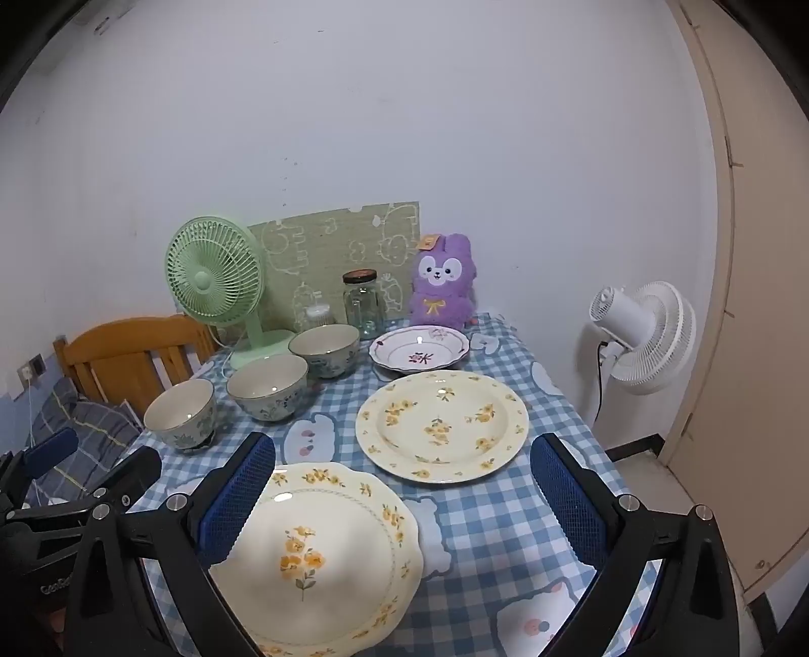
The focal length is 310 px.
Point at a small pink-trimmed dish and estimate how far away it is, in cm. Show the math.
Position in the image: (418, 352)
Endpoints: (370, 354), (469, 343)
Span in the image = √((469 − 370)² + (354 − 343)²) = 100 px
True span ≈ 17.3 cm
Distance from the camera = focal length × true span / span in the image = 310 × 17.3 / 100 = 53.6 cm
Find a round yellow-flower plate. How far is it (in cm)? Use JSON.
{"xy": [441, 425], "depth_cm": 38.5}
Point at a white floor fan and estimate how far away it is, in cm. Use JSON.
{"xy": [642, 336], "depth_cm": 55.7}
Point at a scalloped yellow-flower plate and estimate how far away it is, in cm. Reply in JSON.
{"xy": [324, 556], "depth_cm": 22.7}
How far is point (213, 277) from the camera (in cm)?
45.8
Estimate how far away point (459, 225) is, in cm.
65.6
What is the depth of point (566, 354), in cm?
80.4
